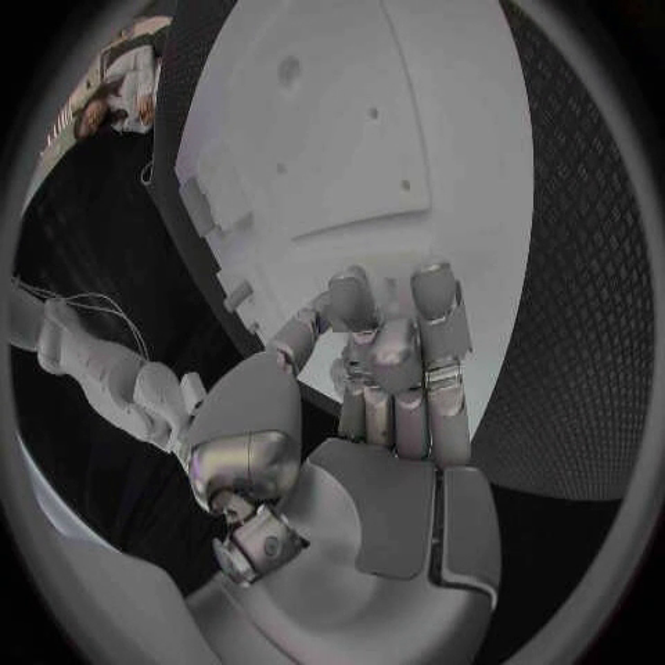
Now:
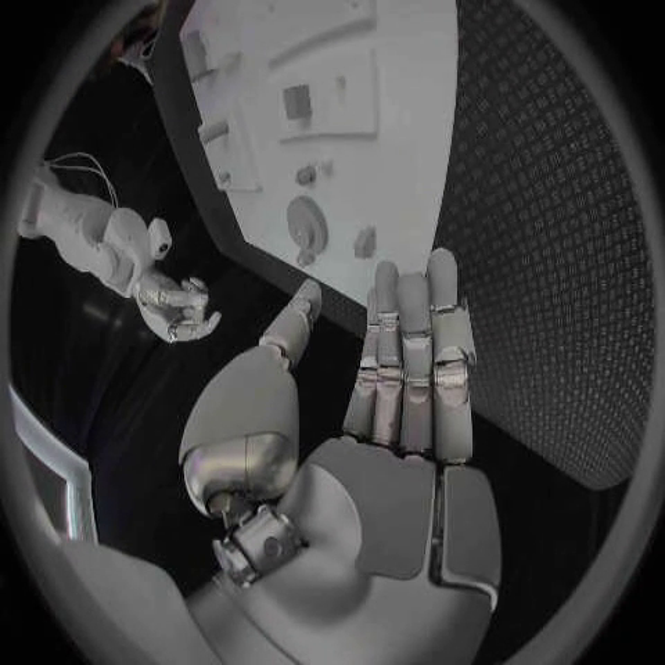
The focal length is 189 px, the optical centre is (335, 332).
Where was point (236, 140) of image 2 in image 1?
[261, 300]
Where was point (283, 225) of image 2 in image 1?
[323, 372]
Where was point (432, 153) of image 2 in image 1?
[491, 344]
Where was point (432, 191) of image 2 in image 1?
[489, 373]
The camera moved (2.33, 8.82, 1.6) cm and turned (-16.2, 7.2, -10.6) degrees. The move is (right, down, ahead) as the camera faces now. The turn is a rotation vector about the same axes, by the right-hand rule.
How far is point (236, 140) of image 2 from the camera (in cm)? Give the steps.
Same point in image 1: (261, 300)
Lens distortion: too large to triangulate
Estimated depth ~ 17.3 cm
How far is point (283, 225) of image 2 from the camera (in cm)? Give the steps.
Same point in image 1: (323, 372)
Lens distortion: too large to triangulate
Estimated depth ~ 25.2 cm
